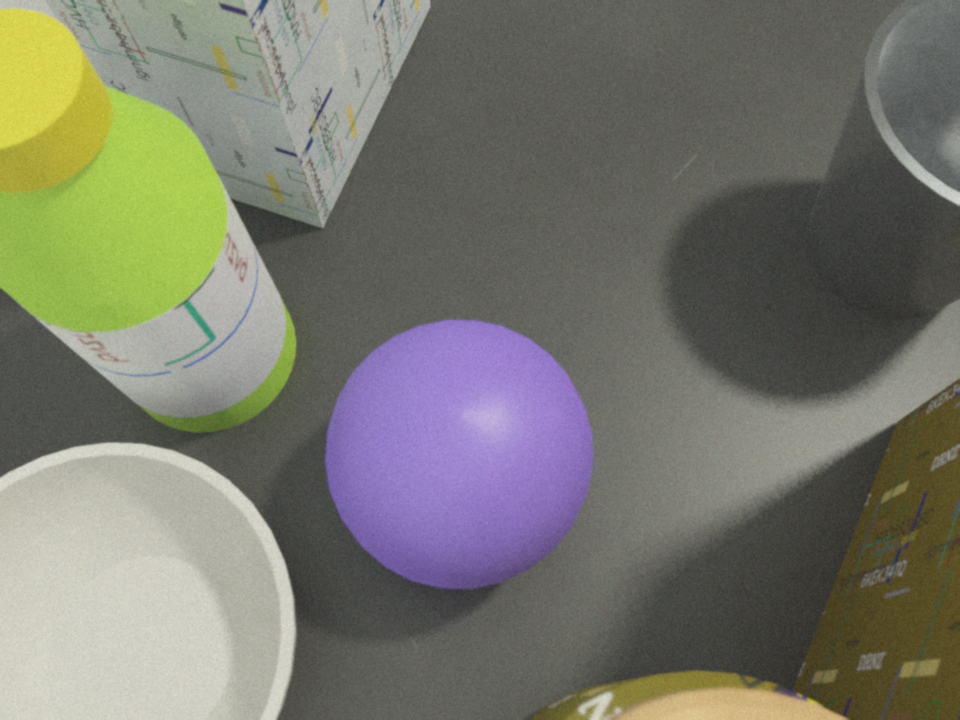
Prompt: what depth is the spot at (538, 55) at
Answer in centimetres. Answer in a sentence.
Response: It's 31.1 cm away.

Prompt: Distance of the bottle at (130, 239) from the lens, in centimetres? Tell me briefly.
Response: Estimated at 17.6 cm.

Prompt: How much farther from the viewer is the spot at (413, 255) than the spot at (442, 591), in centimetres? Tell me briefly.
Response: Close to 3.7 cm.

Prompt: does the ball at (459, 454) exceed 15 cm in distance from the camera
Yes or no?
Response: Yes

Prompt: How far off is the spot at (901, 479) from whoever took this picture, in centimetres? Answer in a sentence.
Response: The spot at (901, 479) sits about 23.2 cm away.

